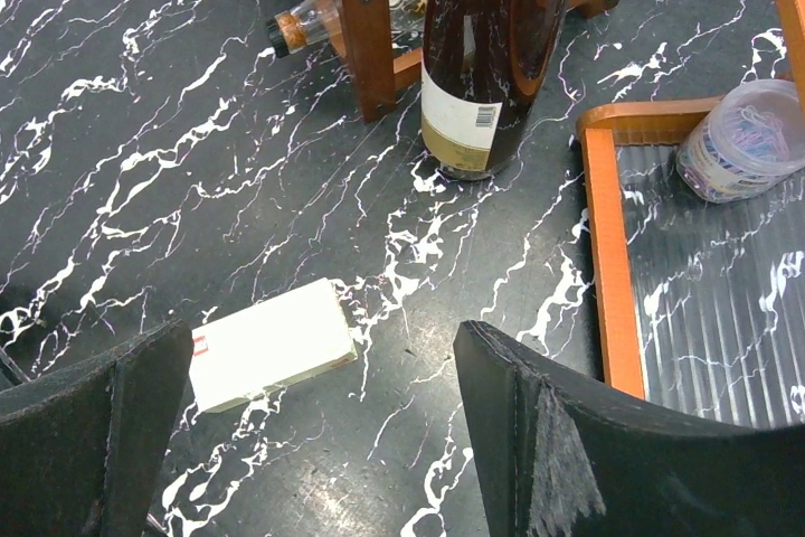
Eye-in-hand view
**How much do the fingers need to go left or right to get in line with the small white box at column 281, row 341?**
37 mm to the left

**Tell me the sideways distance I'd have to cover to line up with the wine bottle at column 489, row 36.**
80 mm to the right

**Along the approach vector, what's the offset from the TCP to the wine bottle at column 489, row 36?**
about 162 mm

**Along the approach direction, how far is the small white box past the fingertips?**
about 92 mm

